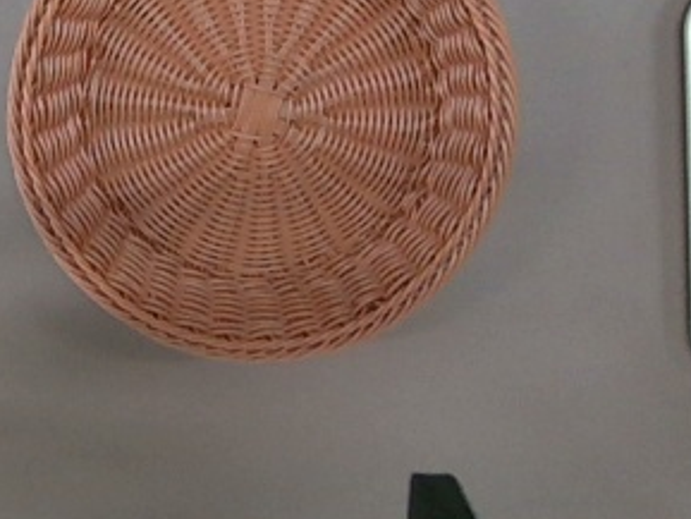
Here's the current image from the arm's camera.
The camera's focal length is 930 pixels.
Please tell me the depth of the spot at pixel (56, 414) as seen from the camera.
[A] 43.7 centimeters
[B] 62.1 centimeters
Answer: [B]
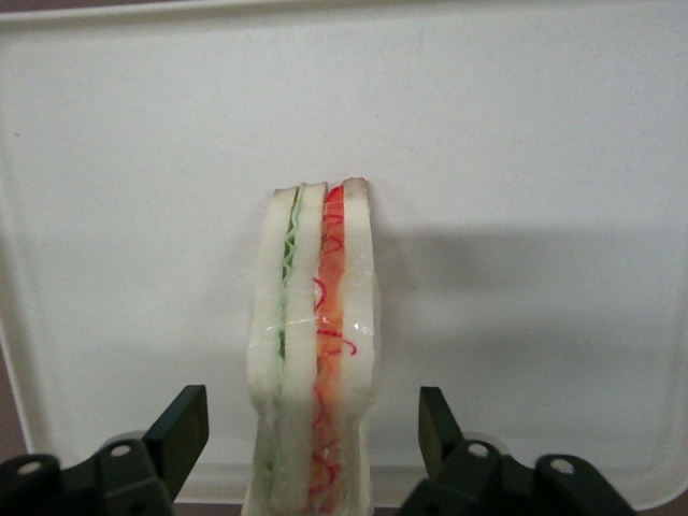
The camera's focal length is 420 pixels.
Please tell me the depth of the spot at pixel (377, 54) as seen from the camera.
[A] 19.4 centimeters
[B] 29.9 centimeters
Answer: [A]
